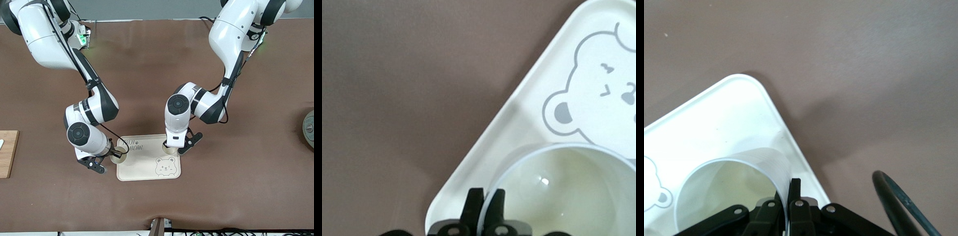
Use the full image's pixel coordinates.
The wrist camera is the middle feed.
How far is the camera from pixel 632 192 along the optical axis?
0.484 feet

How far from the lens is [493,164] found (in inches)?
8.80

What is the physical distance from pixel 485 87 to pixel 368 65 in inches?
3.26

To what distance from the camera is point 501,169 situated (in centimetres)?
20.9

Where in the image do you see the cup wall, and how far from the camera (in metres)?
[583,210], 0.185 metres

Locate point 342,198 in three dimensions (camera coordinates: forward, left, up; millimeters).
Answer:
(234, 96, -56)

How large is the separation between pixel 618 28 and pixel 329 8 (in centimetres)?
20.2

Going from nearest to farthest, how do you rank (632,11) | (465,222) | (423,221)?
(465,222)
(632,11)
(423,221)

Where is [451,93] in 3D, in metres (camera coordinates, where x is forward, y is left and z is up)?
(0.225, 0.019, 0.017)

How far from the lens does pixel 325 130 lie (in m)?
0.230

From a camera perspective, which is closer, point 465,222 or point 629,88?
point 465,222

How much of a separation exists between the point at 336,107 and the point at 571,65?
16.7cm

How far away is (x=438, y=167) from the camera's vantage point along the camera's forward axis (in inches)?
9.05

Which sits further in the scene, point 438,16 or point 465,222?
point 438,16

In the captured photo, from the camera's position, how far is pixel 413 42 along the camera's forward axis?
0.222 meters

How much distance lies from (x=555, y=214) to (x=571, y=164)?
0.112 ft

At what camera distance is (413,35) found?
222mm

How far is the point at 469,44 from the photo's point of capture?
221mm
